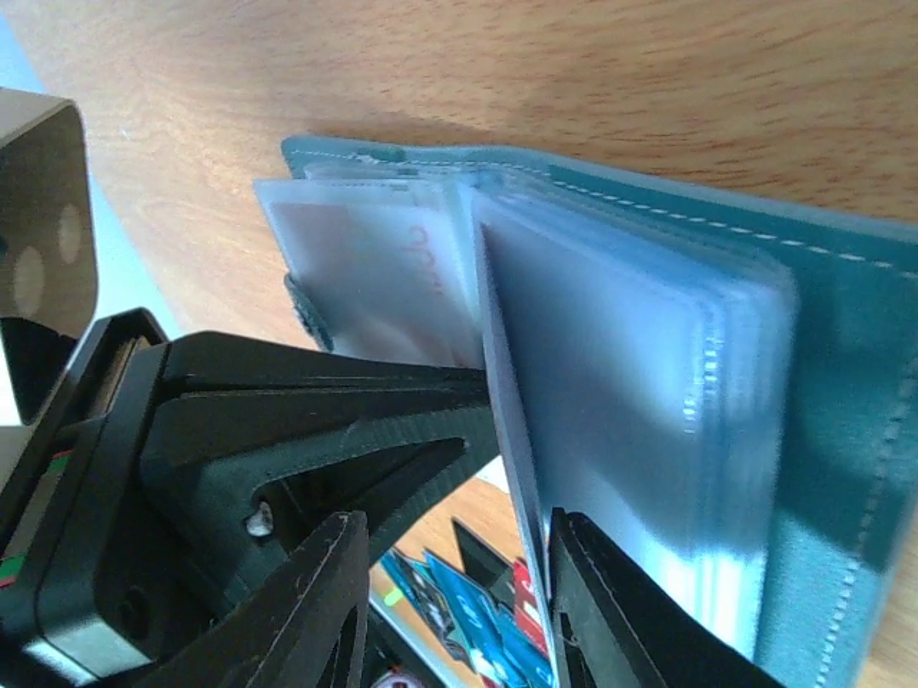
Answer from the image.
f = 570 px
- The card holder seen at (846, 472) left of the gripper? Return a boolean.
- false
